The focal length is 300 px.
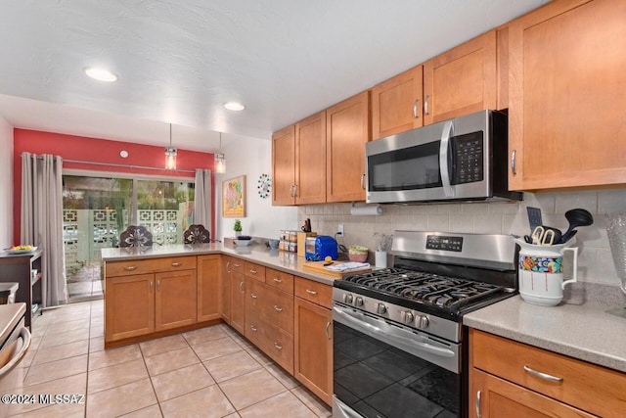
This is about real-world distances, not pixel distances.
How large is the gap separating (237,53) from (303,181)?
1.29 m

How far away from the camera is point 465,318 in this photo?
1.19 meters

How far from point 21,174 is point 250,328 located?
3.93 metres

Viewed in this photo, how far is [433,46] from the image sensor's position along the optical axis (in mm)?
1593

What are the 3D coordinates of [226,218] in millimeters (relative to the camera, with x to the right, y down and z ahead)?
(-1517, 171, 5332)

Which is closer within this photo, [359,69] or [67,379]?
[359,69]

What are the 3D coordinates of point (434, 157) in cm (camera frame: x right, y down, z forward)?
(65, -28, 163)

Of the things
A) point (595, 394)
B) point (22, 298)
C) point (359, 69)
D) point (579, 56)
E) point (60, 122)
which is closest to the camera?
point (595, 394)

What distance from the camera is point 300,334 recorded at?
2.16 metres

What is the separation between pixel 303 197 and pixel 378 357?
155cm

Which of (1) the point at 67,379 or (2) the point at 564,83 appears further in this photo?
(1) the point at 67,379

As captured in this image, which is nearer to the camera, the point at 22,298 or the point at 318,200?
the point at 318,200

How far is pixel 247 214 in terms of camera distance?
451 cm

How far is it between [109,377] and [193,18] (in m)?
2.63

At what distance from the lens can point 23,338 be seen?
1.16 m

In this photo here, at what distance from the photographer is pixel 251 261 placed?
9.07ft

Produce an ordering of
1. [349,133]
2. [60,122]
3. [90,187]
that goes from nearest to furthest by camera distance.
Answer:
[349,133]
[60,122]
[90,187]

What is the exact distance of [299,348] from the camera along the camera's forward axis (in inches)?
85.4

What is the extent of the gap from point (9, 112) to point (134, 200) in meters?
1.93

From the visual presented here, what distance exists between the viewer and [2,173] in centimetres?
364

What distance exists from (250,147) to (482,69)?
3.47 m

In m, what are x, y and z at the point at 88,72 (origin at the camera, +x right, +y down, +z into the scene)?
(-1.38, -0.84, 1.87)

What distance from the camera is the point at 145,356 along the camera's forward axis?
2734 mm
